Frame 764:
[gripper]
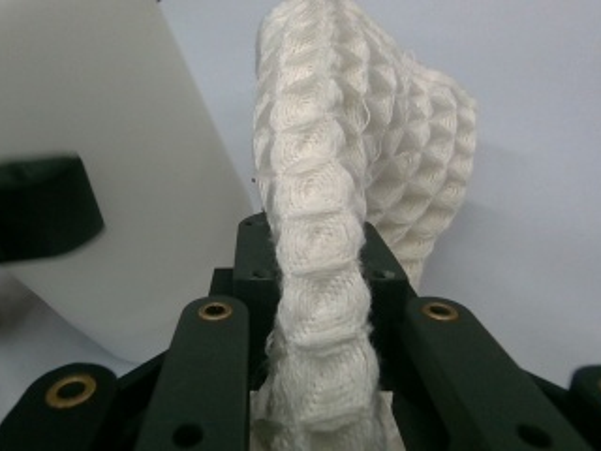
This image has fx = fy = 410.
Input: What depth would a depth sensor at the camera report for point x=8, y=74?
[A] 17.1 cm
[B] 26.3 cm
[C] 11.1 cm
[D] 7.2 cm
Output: C
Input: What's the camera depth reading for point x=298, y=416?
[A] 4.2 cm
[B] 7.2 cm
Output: B
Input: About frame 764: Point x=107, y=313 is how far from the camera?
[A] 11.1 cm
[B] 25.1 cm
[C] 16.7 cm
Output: C
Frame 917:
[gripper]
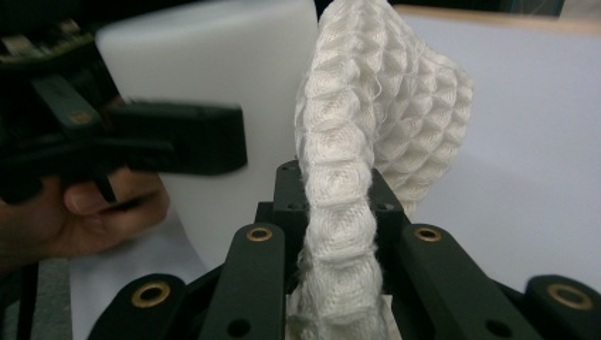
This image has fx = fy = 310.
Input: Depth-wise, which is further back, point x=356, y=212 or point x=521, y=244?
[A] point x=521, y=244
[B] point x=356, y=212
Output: A
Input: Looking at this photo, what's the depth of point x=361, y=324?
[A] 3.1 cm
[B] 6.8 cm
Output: B
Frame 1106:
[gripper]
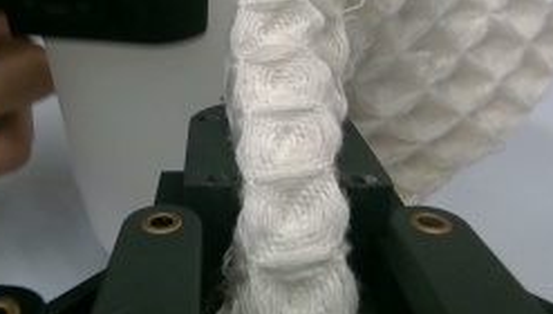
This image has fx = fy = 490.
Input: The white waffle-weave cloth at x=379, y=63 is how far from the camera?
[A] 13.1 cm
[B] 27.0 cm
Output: A
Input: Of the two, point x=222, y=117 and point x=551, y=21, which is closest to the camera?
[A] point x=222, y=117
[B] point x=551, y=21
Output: A
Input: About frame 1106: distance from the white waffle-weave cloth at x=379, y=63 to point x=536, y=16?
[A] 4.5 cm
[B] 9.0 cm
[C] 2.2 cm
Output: A
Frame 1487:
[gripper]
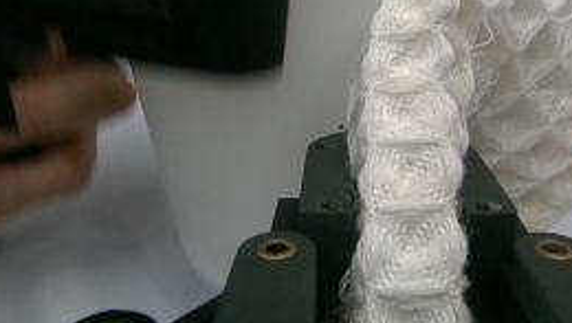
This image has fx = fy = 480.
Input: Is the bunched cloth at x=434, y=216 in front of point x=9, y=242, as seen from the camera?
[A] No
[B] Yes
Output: B
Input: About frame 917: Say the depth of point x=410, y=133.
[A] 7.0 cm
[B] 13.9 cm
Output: B
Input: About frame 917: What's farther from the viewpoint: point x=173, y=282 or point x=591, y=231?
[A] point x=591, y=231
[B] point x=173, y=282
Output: A
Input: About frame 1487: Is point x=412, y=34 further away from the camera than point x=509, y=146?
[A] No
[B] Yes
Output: A
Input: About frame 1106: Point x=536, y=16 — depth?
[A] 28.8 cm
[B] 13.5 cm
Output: B
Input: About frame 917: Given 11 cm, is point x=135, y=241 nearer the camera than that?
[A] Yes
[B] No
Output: B
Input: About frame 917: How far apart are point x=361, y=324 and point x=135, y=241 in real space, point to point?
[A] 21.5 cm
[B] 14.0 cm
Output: A
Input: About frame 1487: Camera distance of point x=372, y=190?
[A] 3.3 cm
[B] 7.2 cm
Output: B
